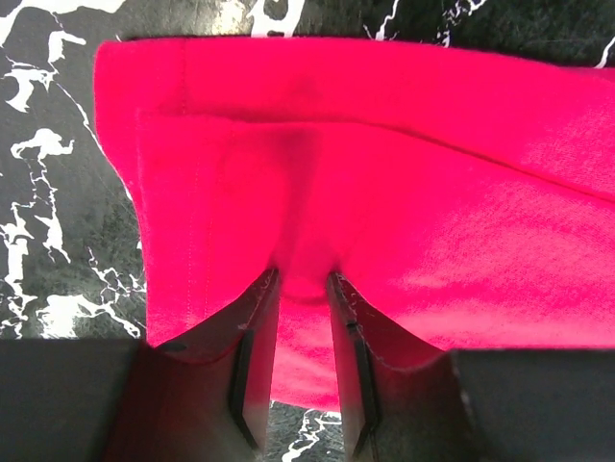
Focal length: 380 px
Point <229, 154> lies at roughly 4.7 inches from the camera.
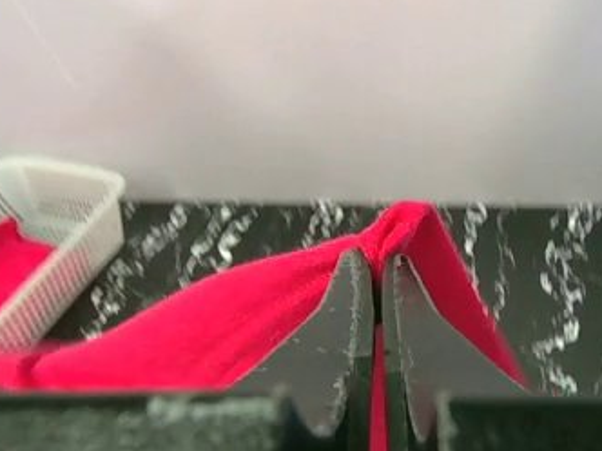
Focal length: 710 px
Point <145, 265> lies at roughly 41.3 inches from the camera.
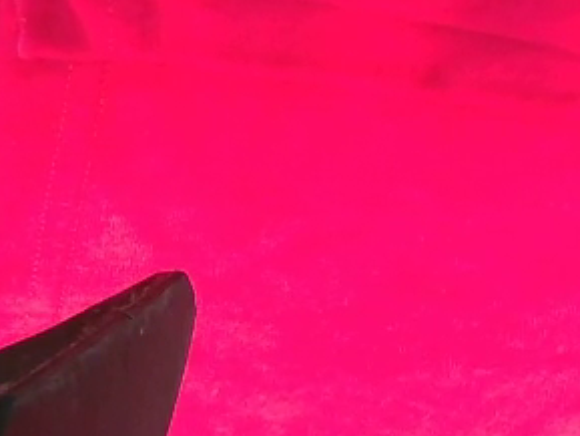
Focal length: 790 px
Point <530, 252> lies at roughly 7.3 inches from the camera.
